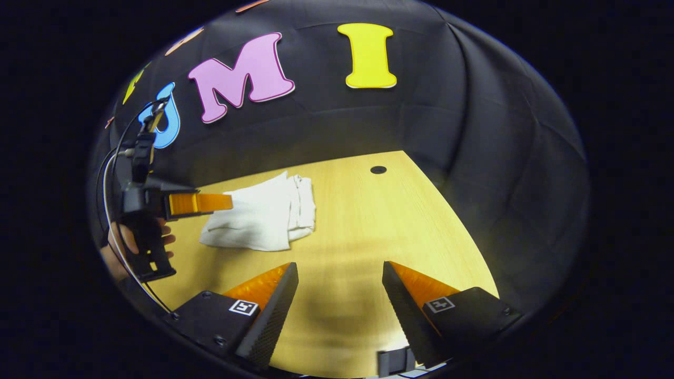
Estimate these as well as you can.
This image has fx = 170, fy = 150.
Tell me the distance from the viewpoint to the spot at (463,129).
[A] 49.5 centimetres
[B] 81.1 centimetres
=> [A] 49.5 centimetres
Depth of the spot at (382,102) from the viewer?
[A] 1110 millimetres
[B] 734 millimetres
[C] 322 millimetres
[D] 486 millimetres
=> [D] 486 millimetres
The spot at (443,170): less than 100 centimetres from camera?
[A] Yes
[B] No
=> [A] Yes
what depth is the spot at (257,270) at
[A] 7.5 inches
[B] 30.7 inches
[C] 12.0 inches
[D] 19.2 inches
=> [C] 12.0 inches
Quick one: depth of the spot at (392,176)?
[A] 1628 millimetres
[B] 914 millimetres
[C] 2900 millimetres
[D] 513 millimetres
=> [D] 513 millimetres
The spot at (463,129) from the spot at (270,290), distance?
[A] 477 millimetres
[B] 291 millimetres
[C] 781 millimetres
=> [C] 781 millimetres
